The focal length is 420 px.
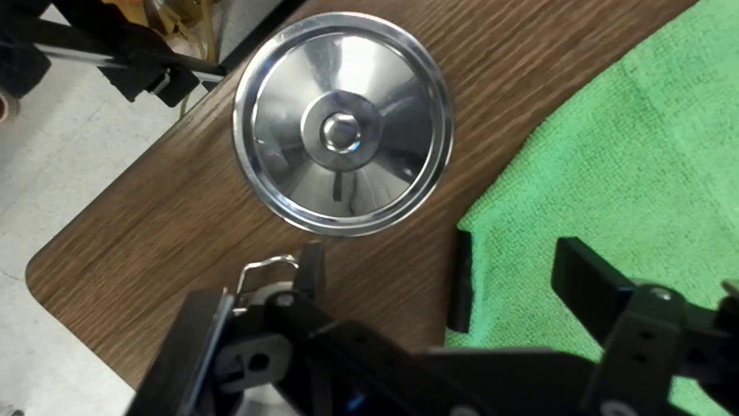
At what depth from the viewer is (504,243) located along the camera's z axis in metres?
0.208

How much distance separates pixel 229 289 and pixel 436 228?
4.39 inches

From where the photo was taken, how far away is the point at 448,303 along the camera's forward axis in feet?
0.720

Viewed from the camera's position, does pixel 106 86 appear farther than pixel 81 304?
Yes

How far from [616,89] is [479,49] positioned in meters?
0.064

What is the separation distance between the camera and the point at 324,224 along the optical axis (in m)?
0.208

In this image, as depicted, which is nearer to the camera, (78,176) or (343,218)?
(343,218)

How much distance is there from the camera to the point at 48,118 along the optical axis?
3.029ft

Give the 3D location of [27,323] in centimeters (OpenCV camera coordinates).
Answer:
(-85.3, 28.2, 105.3)

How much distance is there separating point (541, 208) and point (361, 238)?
0.089 m

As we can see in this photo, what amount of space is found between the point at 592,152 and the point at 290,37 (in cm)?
14.8

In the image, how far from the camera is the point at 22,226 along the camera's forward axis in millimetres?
989

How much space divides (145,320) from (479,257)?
177 mm

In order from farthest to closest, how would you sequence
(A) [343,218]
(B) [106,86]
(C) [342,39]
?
(B) [106,86], (A) [343,218], (C) [342,39]

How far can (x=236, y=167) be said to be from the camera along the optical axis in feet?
0.668

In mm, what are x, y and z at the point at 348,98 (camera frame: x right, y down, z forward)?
(-10, -50, 192)

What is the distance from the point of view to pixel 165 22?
79.1 cm

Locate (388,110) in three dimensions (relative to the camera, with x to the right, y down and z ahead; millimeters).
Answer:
(8, -46, 194)

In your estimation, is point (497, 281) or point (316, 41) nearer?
point (316, 41)

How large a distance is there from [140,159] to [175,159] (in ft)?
0.056

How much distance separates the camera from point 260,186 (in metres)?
0.203

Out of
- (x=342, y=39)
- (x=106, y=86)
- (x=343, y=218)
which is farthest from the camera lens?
(x=106, y=86)

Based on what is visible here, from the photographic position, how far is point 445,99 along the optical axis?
0.192 meters
